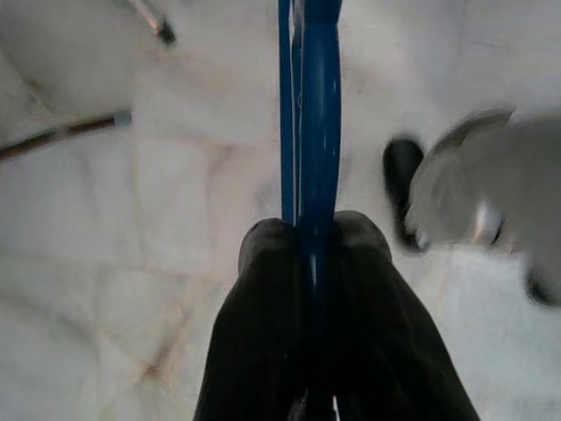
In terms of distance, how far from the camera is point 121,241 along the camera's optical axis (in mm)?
699

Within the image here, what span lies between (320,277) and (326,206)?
0.60 inches

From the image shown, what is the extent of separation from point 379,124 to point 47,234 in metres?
0.725

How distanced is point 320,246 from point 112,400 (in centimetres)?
87.8

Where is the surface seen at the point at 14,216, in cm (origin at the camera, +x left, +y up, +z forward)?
(61.4, -1.5, 80.0)

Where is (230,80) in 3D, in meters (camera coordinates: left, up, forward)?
(0.095, 0.221, 0.612)

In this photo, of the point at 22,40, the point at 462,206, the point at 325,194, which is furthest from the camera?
the point at 22,40

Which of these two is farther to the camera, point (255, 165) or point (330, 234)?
point (255, 165)

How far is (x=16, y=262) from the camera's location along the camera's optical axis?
0.809 m

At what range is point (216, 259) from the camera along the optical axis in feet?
2.168

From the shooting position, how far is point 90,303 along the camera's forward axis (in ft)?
2.446

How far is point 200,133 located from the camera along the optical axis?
63.3cm

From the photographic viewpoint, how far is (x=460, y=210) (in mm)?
260

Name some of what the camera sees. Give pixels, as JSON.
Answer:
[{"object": "blue hanger", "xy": [309, 105]}]

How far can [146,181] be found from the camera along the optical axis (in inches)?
26.20

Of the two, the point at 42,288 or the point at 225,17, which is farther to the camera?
the point at 42,288

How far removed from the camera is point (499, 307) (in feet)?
1.958

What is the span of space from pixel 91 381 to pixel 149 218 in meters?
0.404
